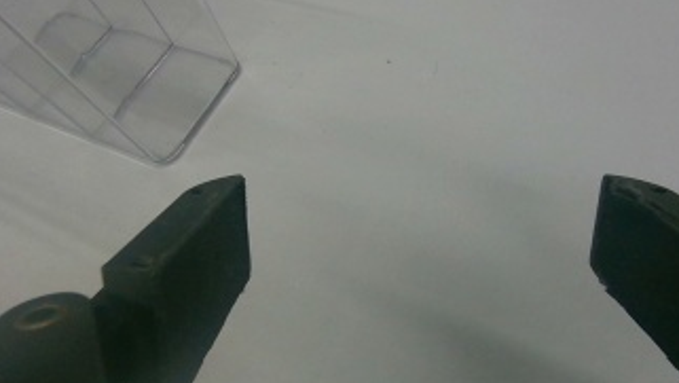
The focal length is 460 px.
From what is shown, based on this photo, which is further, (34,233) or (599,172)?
(34,233)

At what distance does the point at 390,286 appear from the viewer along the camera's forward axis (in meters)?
0.15

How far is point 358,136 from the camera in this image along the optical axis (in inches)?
7.27

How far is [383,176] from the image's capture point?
0.17m

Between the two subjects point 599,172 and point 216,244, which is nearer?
point 216,244

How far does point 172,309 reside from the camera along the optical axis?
2.76 inches

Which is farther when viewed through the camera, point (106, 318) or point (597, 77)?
point (597, 77)

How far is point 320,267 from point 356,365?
0.113 feet

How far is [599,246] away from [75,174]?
0.20 meters

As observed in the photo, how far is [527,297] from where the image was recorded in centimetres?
14.2

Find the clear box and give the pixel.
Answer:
[89,47]

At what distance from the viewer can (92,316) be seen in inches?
2.50

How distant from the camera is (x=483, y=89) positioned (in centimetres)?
18.3

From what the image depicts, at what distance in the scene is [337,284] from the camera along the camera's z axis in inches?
6.20

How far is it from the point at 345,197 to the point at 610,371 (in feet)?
0.33

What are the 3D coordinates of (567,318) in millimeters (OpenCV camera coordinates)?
(70, 39, 137)

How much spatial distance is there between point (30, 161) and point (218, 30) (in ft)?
0.34

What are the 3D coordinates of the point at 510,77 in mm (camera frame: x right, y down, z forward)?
(71, -47, 183)
